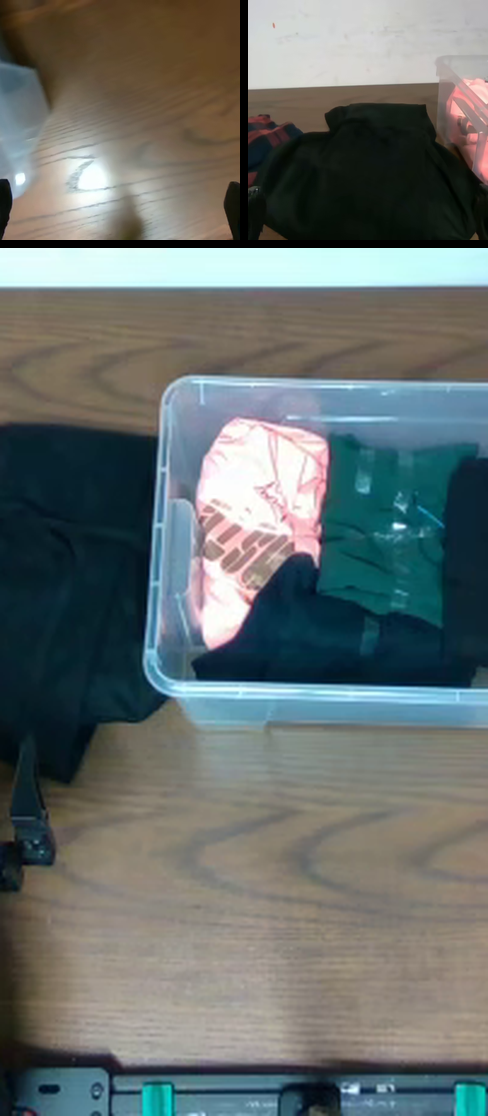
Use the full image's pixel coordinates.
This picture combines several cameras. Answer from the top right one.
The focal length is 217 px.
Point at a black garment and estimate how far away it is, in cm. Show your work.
Pixel: (369, 174)
Edge pixels: (259, 171), (471, 171)
Span in pixels = 471 - 259 = 212 px
Real span ≈ 25.7 cm
Distance = focal length × real span / span in pixels = 217 × 25.7 / 212 = 26.3 cm
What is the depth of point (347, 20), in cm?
52.4
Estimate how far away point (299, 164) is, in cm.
27.5
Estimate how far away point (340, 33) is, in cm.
53.9
